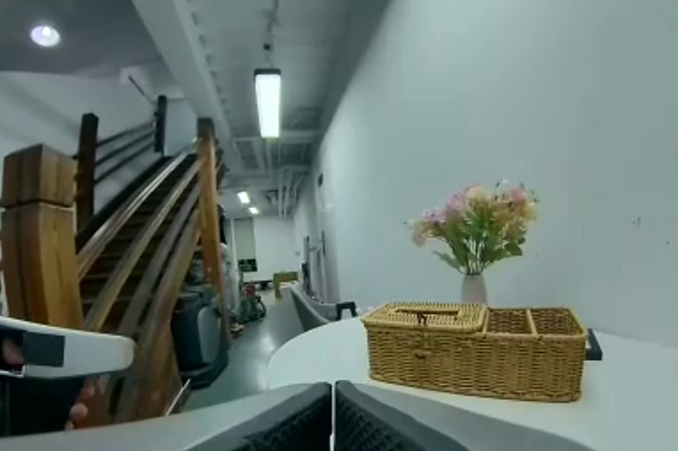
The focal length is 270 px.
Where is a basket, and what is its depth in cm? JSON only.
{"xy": [474, 348], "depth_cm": 32.3}
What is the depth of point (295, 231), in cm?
427.8
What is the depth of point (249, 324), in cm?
346.8
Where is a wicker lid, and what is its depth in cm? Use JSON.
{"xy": [442, 318], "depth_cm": 37.2}
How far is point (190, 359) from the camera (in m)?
1.792
